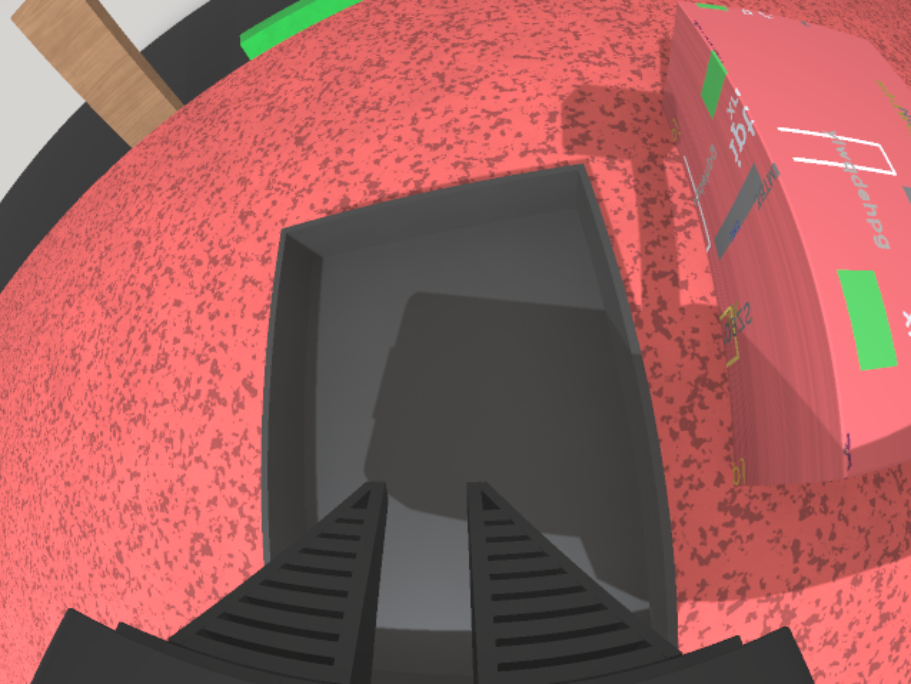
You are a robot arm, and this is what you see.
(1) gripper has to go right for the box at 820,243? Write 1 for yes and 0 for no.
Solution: 1
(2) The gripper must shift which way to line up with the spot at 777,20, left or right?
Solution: Right
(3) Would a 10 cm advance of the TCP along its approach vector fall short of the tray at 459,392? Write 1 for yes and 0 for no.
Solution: 0
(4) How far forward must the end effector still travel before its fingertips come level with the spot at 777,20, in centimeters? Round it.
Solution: 9 cm
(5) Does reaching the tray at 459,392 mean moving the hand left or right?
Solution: Right
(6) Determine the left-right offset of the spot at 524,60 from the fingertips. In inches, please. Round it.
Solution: 2 in to the right
